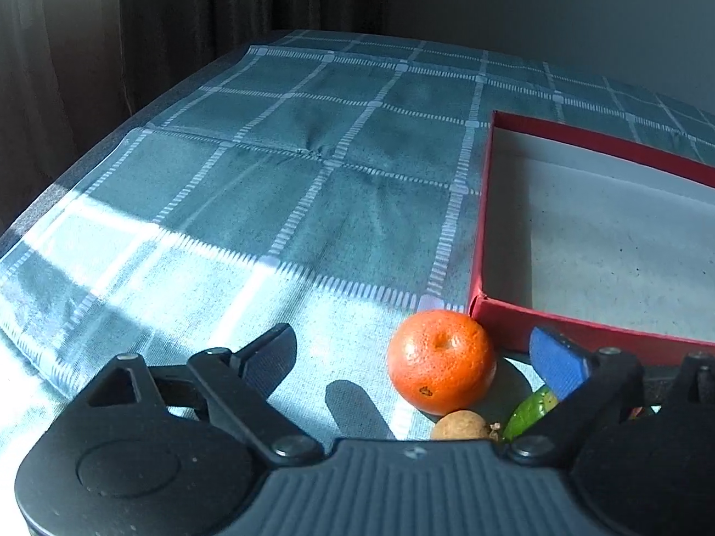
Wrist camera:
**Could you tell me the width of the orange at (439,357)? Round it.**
About 4 cm across.

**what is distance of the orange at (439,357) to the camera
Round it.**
Roughly 15 cm.

